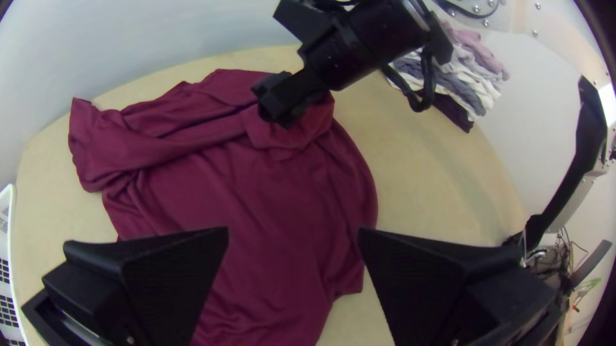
Query: Estimate how far from the lens the shirt located at <270, 205> is. Use centimetres.
Result: The distance between the lens and the shirt located at <270, 205> is 26.6 cm.
Query: pixel <412, 84> vs pixel <376, 173>, which is further away
Result: Out of pixel <412, 84> and pixel <376, 173>, the one further from the camera is pixel <412, 84>.
Query: How far off is pixel <253, 145> from whoever took this picture, in centimetres?
Result: Along the camera's viewing axis, pixel <253, 145> is 29.9 cm out.
Query: Identify whichever of pixel <305, 185> and pixel <173, 50> lies farther from the camera.
Result: As for pixel <305, 185> and pixel <173, 50>, the farther away is pixel <173, 50>.
Query: Does the camera see pixel <360, 313> at a greater distance than pixel <454, 57>? (Y/N)
Result: N.
Query: Pixel <360, 313> from pixel <454, 57>, distance, in centimetres?
Result: distance from pixel <360, 313> to pixel <454, 57> is roughly 50.4 cm
